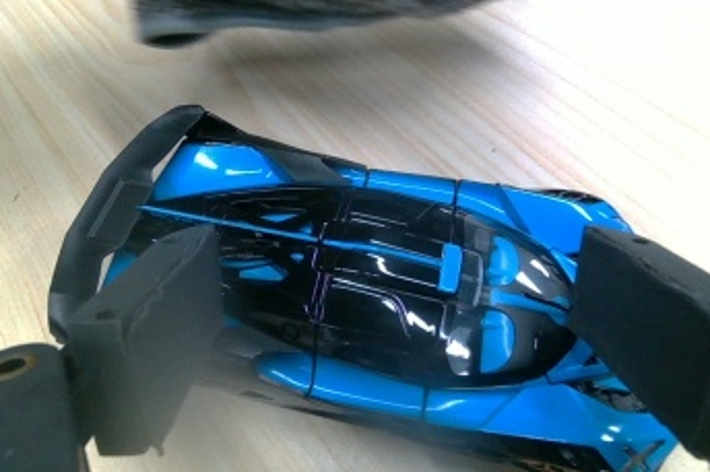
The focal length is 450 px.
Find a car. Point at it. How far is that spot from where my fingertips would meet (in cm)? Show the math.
Where the fingertips would meet: pixel (391, 258), depth ≈ 11.2 cm
Car: pixel (397, 273), depth ≈ 9.6 cm
Ahead = object depth - fingertip depth = 9.6 - 11.2 = -1.6 cm
Right of the fingertips ≈ 0.0 cm
Down from the fingertips ≈ 0.2 cm
Distance = √(ahead² + right² + down²) = √((-1.6)² + 0.0² + 0.2²) = 1.6 cm
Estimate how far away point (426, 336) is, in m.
0.093
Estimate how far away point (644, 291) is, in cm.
7.0
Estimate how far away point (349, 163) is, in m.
0.121
